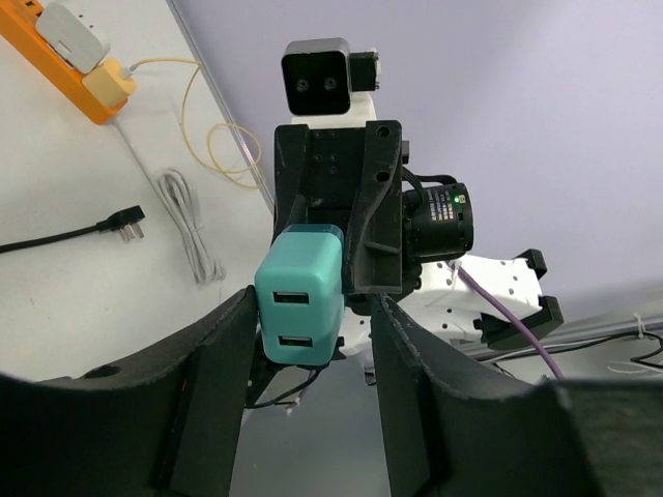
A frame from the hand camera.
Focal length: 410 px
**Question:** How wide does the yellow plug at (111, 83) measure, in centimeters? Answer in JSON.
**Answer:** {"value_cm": 5.1}

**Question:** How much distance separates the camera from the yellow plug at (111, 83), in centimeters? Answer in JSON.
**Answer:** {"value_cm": 47.2}

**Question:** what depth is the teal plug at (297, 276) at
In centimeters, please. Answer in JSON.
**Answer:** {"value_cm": 13.5}

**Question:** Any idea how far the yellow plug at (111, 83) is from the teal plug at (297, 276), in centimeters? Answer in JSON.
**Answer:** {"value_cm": 46.5}

